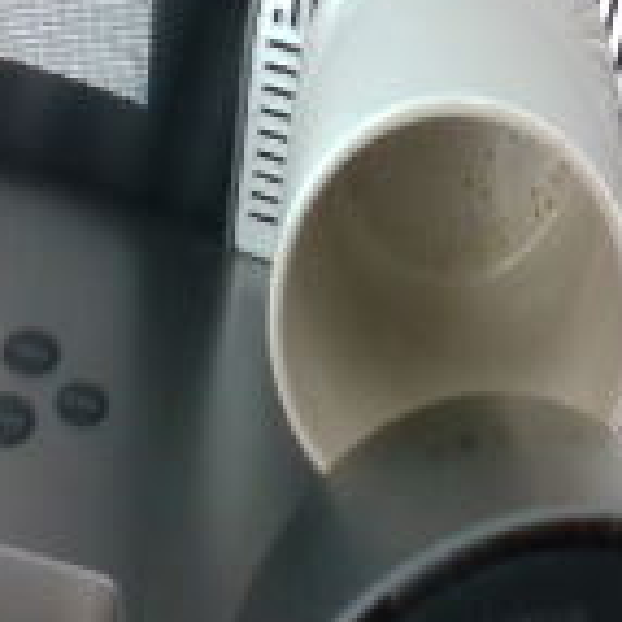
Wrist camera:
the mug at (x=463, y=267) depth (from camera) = 357 mm
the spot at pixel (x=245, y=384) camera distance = 339 mm
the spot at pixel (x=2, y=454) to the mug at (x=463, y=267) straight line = 152 mm
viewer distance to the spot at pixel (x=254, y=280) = 371 mm
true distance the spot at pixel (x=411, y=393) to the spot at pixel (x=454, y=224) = 47 mm
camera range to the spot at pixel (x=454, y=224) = 355 mm
